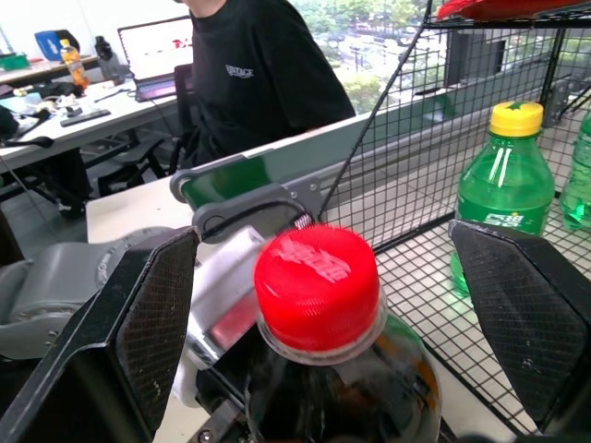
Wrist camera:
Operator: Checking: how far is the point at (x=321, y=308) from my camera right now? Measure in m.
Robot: 0.075 m from the camera.
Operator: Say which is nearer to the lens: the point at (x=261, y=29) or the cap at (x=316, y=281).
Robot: The cap at (x=316, y=281).
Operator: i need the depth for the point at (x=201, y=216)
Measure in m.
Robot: That's 0.340 m.
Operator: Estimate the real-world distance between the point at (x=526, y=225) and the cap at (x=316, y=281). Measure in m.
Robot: It comes to 0.233 m.
